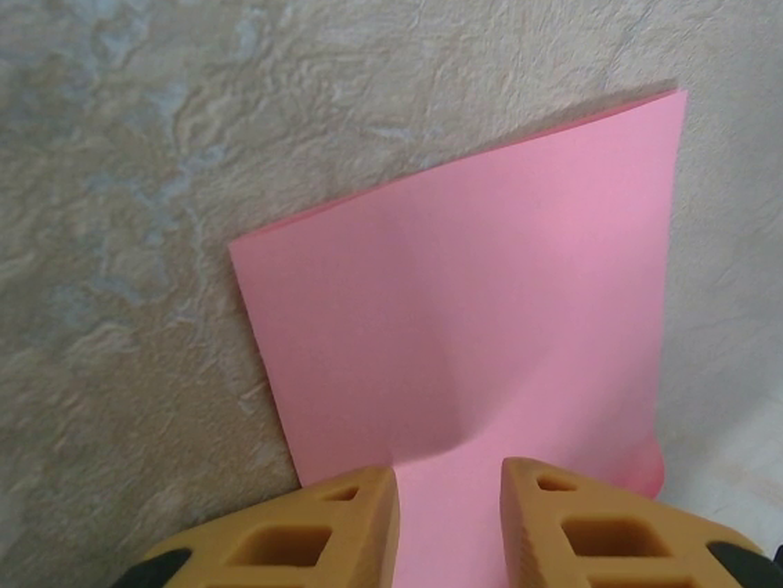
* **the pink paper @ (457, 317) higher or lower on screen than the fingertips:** higher
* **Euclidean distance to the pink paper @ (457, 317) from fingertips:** 2.9cm
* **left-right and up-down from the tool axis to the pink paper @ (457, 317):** 0.3cm to the right, then 2.7cm up
